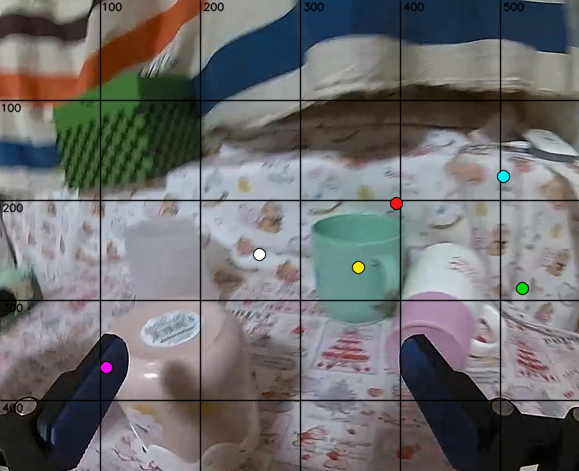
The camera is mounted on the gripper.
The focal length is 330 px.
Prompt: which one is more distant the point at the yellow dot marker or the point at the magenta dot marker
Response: point at the yellow dot marker

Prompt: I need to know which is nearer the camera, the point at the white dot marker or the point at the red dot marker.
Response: point at the red dot marker

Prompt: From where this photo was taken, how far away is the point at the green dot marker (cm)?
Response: 29.5

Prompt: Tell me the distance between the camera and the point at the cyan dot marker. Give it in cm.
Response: 28.7

